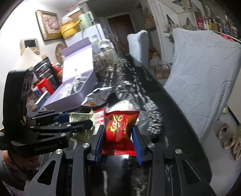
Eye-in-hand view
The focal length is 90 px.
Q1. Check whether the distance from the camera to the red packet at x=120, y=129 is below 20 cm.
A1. yep

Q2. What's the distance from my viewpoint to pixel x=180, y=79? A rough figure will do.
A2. roughly 41 cm

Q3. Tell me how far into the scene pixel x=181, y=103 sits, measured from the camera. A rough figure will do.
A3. roughly 41 cm

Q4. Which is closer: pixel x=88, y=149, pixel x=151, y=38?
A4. pixel x=88, y=149

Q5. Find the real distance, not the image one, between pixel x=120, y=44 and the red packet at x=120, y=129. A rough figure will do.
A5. roughly 410 cm

